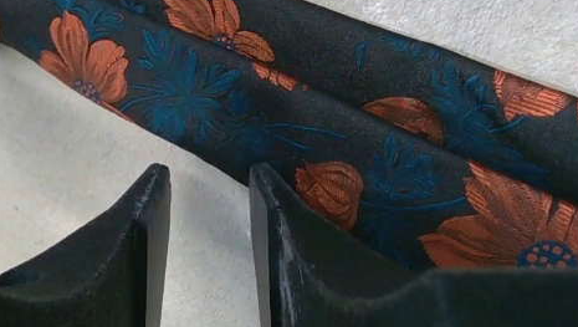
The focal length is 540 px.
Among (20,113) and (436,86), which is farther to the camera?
(20,113)

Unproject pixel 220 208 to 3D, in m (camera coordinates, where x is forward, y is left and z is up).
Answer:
(0.164, 0.021, -0.013)

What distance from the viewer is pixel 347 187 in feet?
0.441

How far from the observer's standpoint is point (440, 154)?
12.3cm

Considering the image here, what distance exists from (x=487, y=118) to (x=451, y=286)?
0.301ft

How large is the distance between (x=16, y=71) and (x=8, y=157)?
0.121ft

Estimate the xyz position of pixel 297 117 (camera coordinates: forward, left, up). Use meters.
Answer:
(0.136, -0.002, 0.012)

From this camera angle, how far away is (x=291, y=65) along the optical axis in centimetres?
13.9

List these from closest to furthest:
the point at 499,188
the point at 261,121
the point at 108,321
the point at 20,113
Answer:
the point at 108,321
the point at 499,188
the point at 261,121
the point at 20,113

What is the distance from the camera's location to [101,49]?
15.7 cm

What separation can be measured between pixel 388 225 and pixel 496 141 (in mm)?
30

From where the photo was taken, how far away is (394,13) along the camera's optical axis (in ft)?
0.427

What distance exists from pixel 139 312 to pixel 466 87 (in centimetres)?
8.2

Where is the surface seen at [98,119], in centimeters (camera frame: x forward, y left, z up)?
(18.2, 6.7, 1.5)

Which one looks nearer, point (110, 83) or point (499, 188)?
point (499, 188)

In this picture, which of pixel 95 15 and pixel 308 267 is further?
pixel 95 15

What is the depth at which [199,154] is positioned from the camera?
0.508 ft

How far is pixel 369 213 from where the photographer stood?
134 mm

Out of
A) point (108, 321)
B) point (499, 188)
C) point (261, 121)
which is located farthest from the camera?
point (261, 121)

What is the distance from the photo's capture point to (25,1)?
0.168 metres

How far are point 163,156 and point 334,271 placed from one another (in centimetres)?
10.4

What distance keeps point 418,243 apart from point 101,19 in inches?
4.26

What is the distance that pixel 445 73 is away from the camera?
4.83 inches
